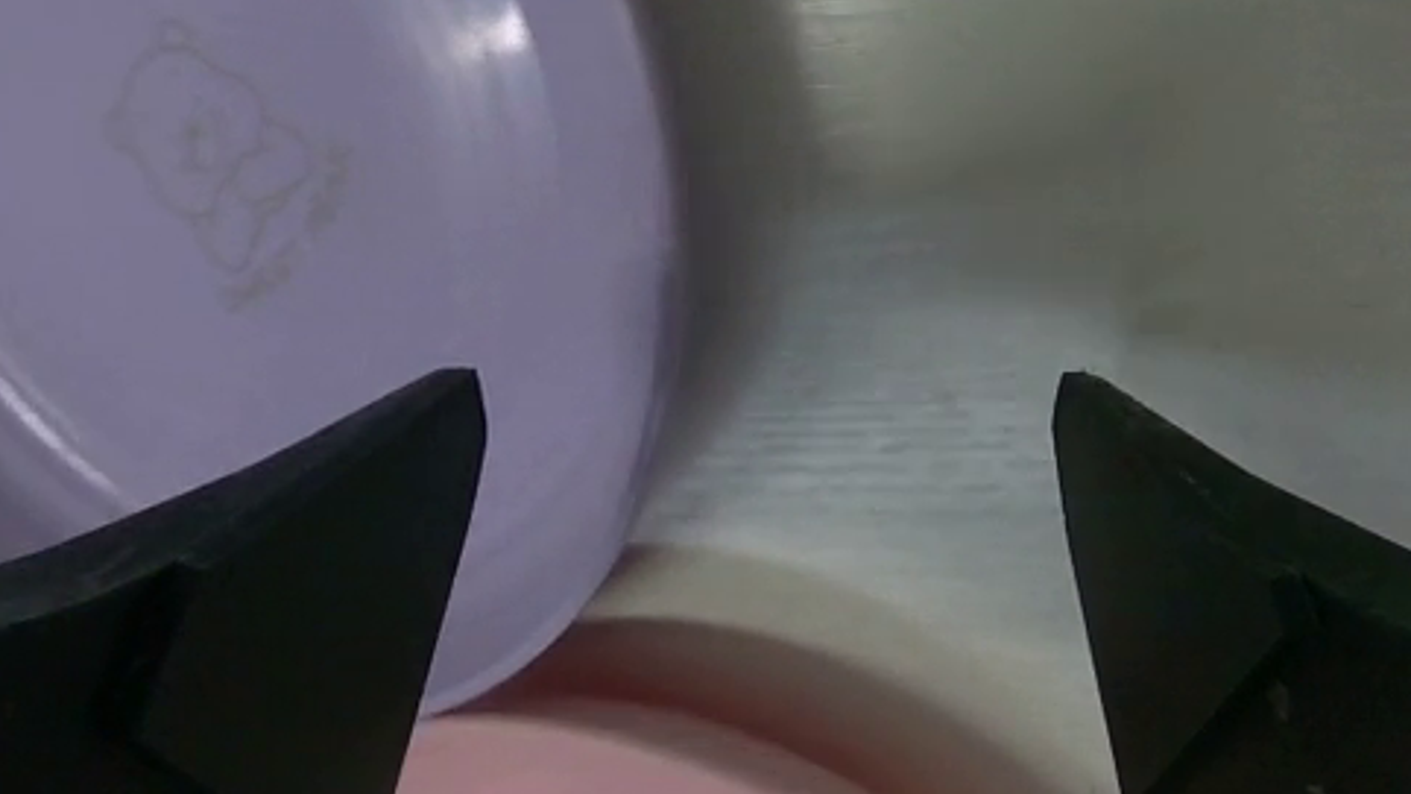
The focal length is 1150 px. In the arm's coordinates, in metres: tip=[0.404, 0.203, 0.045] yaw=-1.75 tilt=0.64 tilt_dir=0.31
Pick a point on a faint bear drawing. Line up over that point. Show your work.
Faint bear drawing: at (226, 165)
Spot straight below the gripper: (828, 329)
Offset right in the picture ≈ -0.109 m
Offset up in the picture ≈ 0.018 m
Picture right, in the arm's axes = (cos(yaw), sin(yaw)) = (cos(-1.75), sin(-1.75)) = (-0.178, -0.984)
Picture up, in the arm's axes = (-sin(yaw), cos(yaw)) = (0.984, -0.178)
Move = offset right × picture right + offset up × picture up = -0.109 × (-0.178, -0.984) + 0.018 × (0.984, -0.178) = (0.037, 0.104) m
Target = tip + move = (0.404, 0.203) + (0.037, 0.104) = (0.441, 0.307) m
Distance to move = √(0.037² + 0.104²) = 0.110 m
Lined up before the move (within 0.02 m)? 0.110 ≥ 0.02, so no
